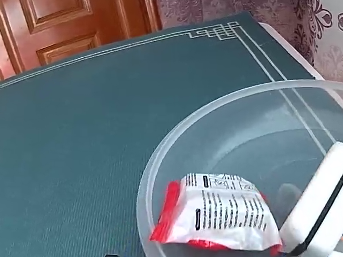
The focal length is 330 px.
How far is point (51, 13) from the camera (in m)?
0.773
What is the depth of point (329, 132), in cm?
26.6
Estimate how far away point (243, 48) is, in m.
0.426
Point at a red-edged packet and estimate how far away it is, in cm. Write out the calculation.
Position in the image: (220, 217)
Endpoints: (161, 208), (272, 215)
Size in the image = √((272 - 161)² + (215 - 208)²) = 111 px
Actual size ≈ 6.0 cm
Depth = focal length × actual size / size in the image = 330 × 6.0 / 111 = 17.8 cm
